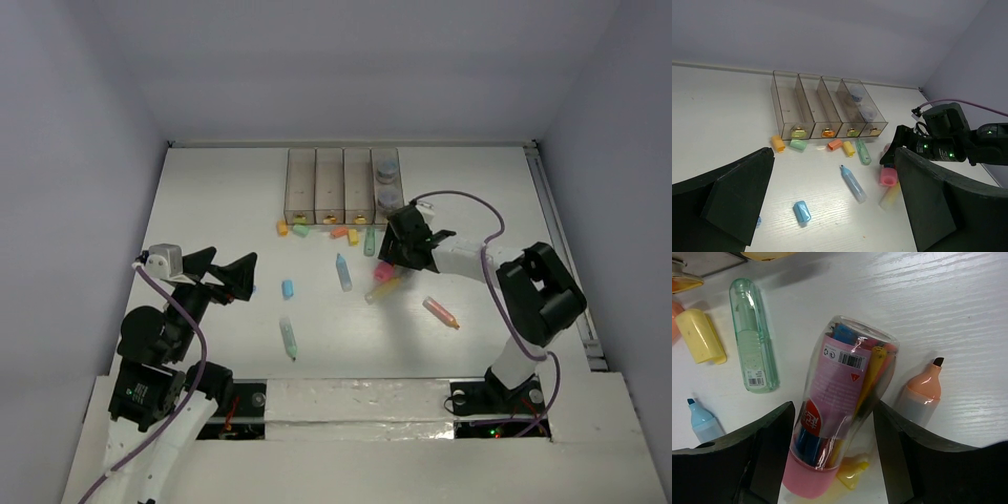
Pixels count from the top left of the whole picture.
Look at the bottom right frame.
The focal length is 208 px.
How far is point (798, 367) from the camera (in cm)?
16.5
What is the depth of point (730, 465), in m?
0.065
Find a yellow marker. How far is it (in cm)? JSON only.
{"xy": [853, 475], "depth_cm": 17.1}
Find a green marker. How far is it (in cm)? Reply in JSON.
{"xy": [753, 341], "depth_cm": 15.9}
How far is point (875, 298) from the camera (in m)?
0.140
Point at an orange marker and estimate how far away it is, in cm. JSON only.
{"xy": [922, 394], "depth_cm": 13.7}
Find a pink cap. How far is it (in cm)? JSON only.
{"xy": [809, 479], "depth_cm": 13.4}
